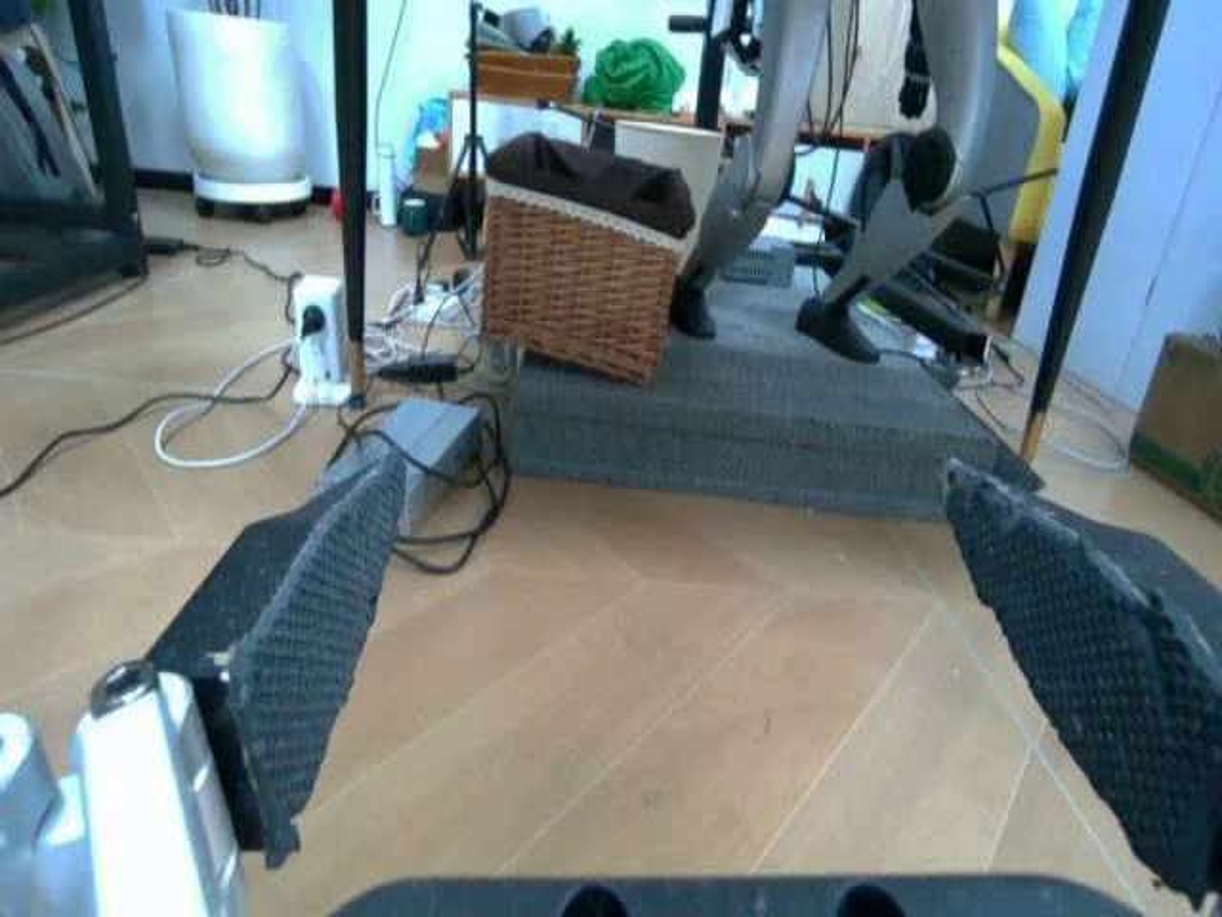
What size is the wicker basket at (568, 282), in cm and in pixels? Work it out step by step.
Actual span ≈ 28.5 cm
Edges: (487, 259), (667, 310)
Span in pixels = √((667 − 487)² + (310 − 259)²) = 187 px
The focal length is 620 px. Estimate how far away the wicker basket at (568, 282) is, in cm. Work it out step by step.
Depth = focal length × actual span ÷ span in pixels = 620 × 28.5 ÷ 187 = 94.5 cm
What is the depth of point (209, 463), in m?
0.932
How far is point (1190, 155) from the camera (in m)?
1.395
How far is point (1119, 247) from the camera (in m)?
1.556
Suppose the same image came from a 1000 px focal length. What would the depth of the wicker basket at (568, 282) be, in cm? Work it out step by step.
Depth = focal length × actual span ÷ span in pixels = 1000 × 28.5 ÷ 187 = 152.4 cm
